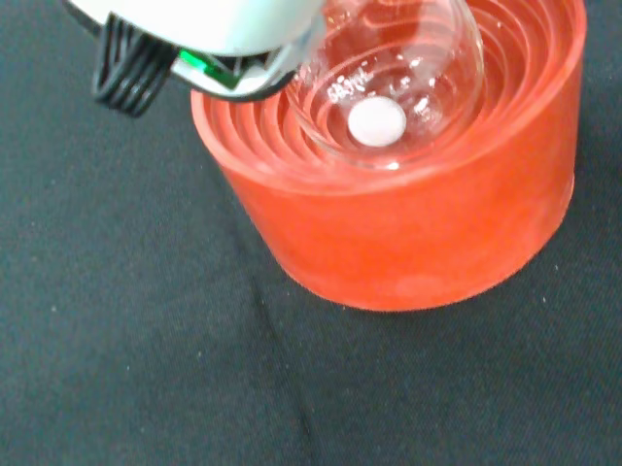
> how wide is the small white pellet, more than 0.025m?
no
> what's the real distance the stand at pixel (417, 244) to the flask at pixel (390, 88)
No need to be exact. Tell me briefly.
Best guess: 0.04m.
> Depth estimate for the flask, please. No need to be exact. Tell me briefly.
Close to 0.15m.
